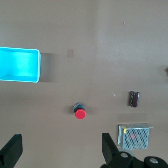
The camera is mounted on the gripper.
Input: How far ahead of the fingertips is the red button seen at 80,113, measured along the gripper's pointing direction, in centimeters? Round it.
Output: 32 centimeters.
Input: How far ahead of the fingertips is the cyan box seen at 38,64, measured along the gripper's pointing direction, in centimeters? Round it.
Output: 31 centimeters.
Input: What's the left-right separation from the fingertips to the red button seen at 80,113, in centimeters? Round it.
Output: 4 centimeters right, approximately.
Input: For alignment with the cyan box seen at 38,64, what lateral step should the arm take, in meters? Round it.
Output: 0.10 meters left.
